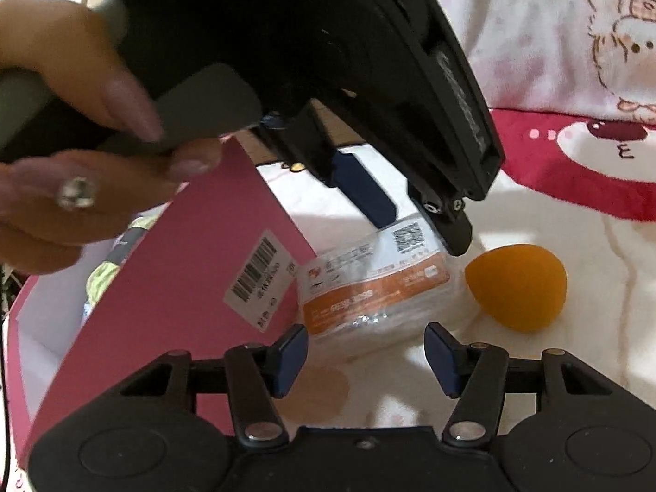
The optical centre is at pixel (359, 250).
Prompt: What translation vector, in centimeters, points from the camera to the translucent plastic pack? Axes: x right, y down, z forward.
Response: (0.6, 1.9, 17.0)

